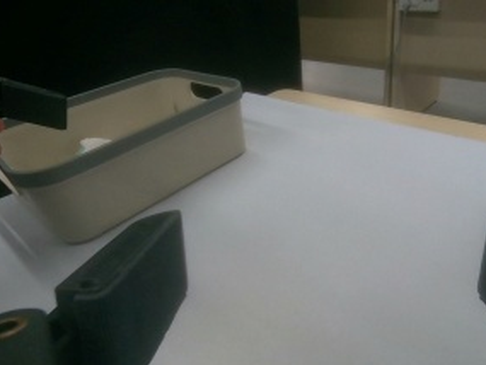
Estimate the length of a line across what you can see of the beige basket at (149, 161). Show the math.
Actual size ≈ 24.8 cm
Edge pixels: (24, 196), (241, 90)
Size in pixels = sqrt((241 - 24)^2 + (196 - 90)^2) = 242 px
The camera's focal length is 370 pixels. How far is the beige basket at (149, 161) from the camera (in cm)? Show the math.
Depth = focal length * actual size / size in pixels = 370 * 24.8 / 242 = 37.9 cm
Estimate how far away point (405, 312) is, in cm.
26.5
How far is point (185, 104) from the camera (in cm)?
56.1
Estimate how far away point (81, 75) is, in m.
0.967
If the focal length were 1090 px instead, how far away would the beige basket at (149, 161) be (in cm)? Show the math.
Depth = focal length * actual size / size in pixels = 1090 * 24.8 / 242 = 111.7 cm
